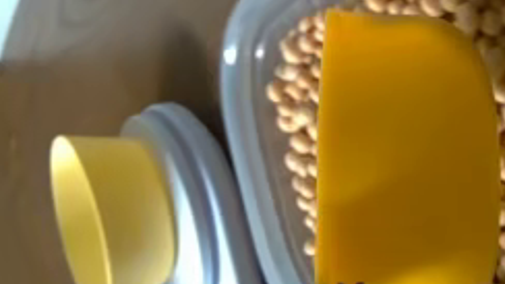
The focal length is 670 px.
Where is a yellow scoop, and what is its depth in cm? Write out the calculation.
Pixel: (410, 125)
Opposite edges: (319, 174), (497, 179)
Apparent size = sqrt((497 - 319)^2 + (179 - 174)^2) = 178 px
Real size ≈ 2.9 cm
Distance = focal length * real size / apparent size = 670 * 2.9 / 178 = 10.9 cm
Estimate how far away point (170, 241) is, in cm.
40.8
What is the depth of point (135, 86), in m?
0.55
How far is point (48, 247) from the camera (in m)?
1.03
